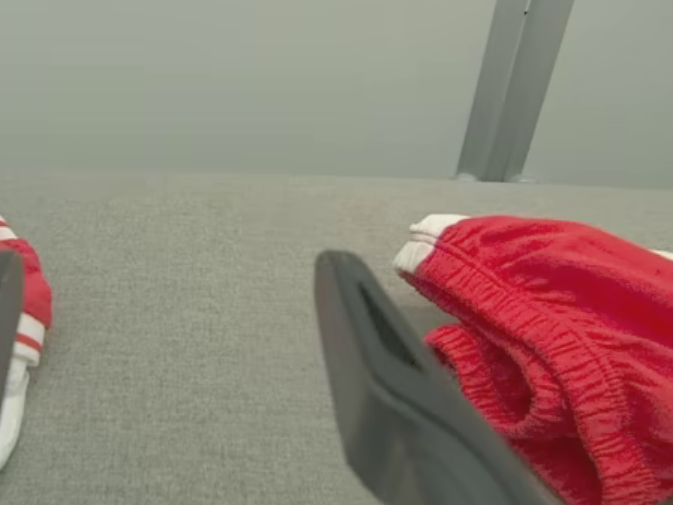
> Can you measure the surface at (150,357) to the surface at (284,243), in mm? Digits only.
120
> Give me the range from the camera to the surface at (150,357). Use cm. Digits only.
30.3
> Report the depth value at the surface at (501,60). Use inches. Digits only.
31.5
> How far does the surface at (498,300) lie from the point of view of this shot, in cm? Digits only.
30.2
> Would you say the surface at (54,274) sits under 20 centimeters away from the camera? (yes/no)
no
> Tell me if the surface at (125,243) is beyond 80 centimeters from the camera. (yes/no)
no
